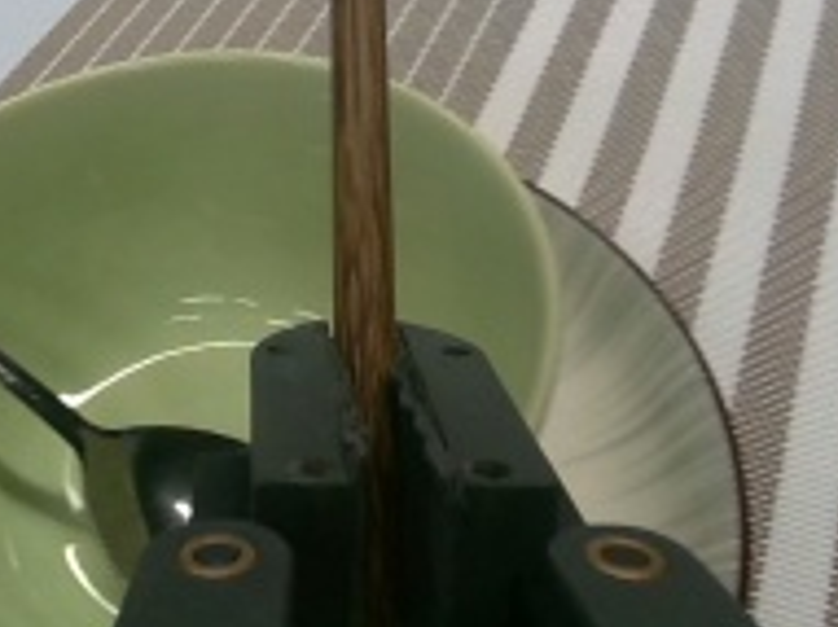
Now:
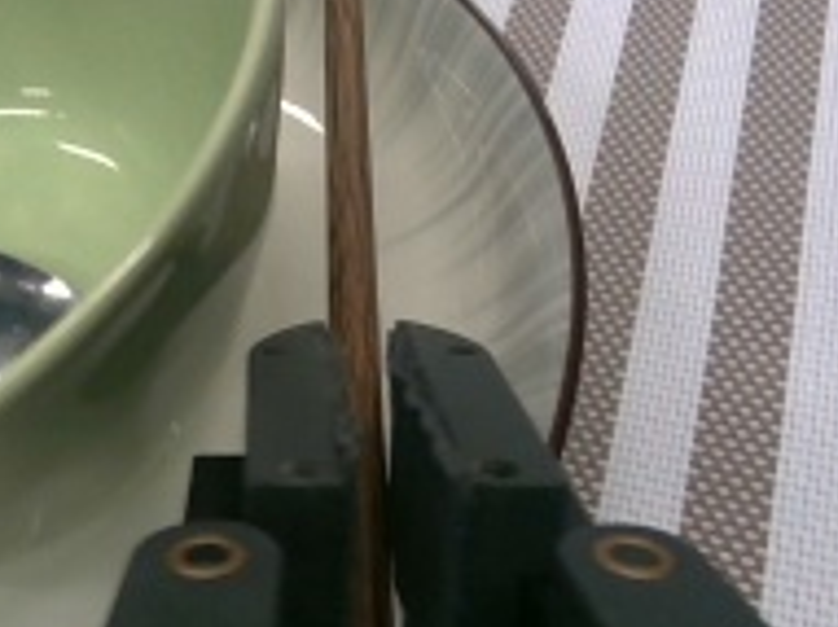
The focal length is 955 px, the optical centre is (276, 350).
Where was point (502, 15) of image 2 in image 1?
[649, 264]
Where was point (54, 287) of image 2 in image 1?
hidden
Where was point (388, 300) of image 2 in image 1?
hidden
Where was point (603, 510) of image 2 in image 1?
out of view
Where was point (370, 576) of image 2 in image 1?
on the gripper
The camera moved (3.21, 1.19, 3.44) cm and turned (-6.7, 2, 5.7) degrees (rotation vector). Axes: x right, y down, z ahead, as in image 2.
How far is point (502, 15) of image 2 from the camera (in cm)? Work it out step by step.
In image 1: (649, 264)
Lens distortion: small
Corrected for the turn = (649, 264) rotated by (6.7, -2, -5.7) degrees = (602, 116)
Shift in y = 116 - 15 = 101 px
Pixels from centre = 116 - 350 = -234 px
Depth = (focal length × move down - pixels from centre × move ahead) / shift = (955 × 1.19 - (-234) × 3.44) / 101 = (1136.45 - (-804.96)) / 101 = 1941.41 / 101 = 19.2 cm
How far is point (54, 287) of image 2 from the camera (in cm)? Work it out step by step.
In image 1: hidden, so can't triangulate
Estimated depth ≈ 13.3 cm
